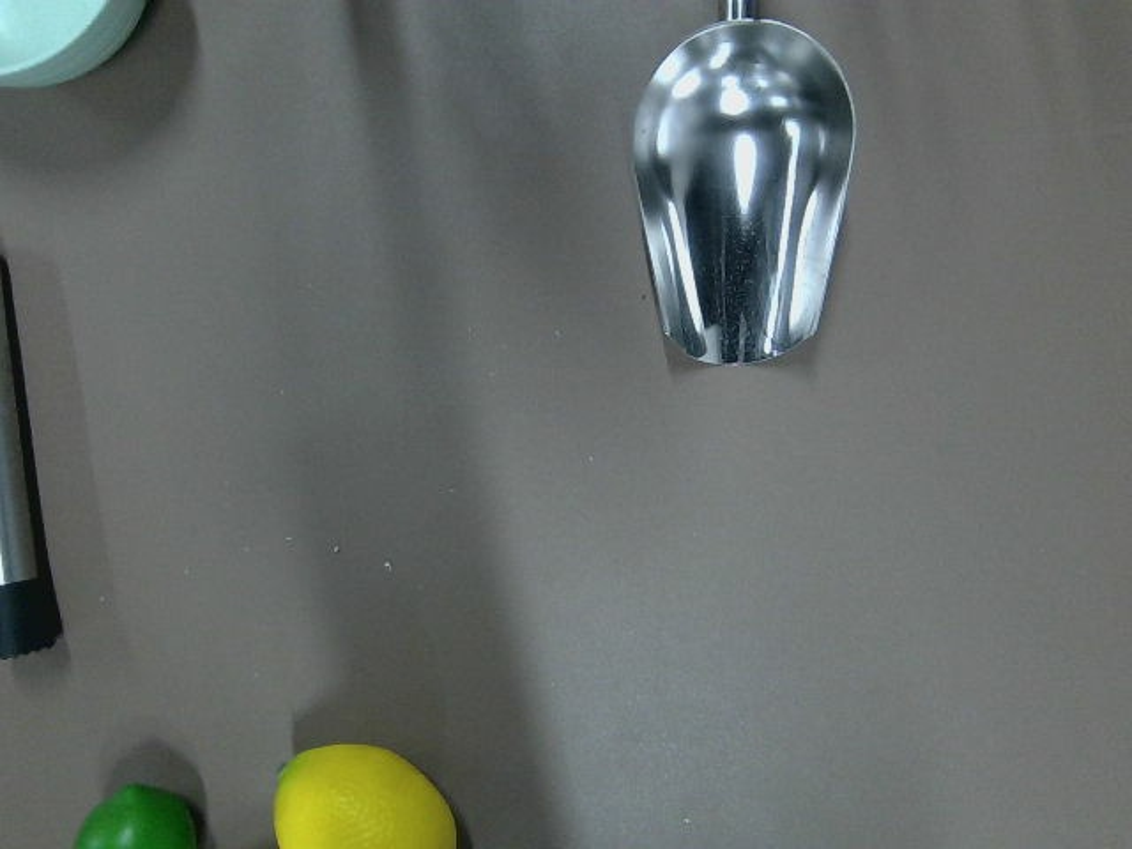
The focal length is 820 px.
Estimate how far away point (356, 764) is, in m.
0.37
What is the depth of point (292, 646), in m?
0.41
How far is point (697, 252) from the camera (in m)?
0.38
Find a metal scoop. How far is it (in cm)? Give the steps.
Pixel: (745, 114)
Opposite edges: (637, 182), (846, 182)
Apparent size = 846 − 637 = 209 px
True size ≈ 9.2 cm
Distance from the camera = focal length × true size ÷ apparent size = 820 × 9.2 ÷ 209 = 36.1 cm
